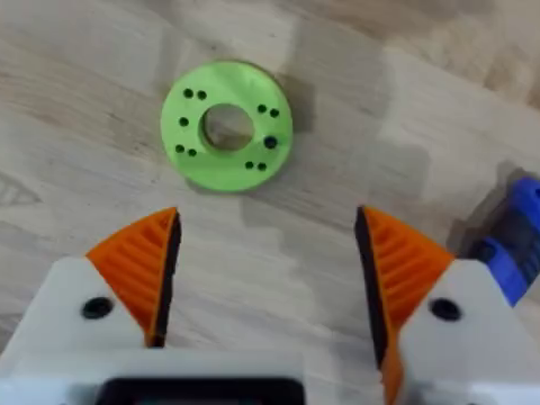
width check, the green disc seen at (x=232, y=83) vs 60 mm: is it wider
[A] No [B] Yes
Answer: [B] Yes
How far is the small black screw seen at (x=444, y=308) from the green disc seen at (x=232, y=83)?
[A] 198 mm [B] 93 mm
Answer: [A] 198 mm
I want to know how far the green disc seen at (x=232, y=83) is from the camera.
[A] 575 mm [B] 262 mm
Answer: [B] 262 mm
